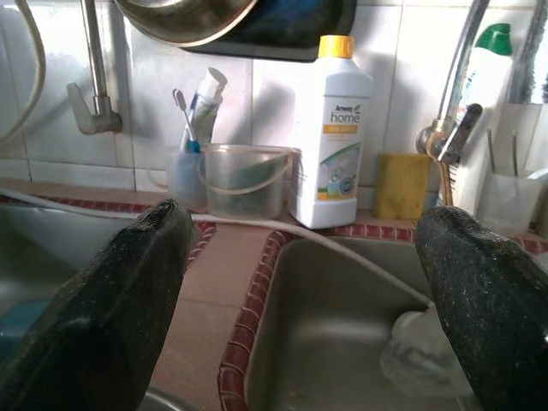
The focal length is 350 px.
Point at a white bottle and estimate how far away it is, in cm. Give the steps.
Pixel: (331, 103)
Edges: (316, 228), (341, 36)
Span in pixels = √((341 - 316)² + (228 - 36)²) = 194 px
True span ≈ 22.4 cm
Distance from the camera = focal length × true span / span in pixels = 350 × 22.4 / 194 = 40.4 cm
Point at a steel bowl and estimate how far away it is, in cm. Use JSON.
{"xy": [181, 23], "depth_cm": 41.8}
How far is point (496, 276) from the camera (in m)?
0.066
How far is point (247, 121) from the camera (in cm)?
50.1
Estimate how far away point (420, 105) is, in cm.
46.1
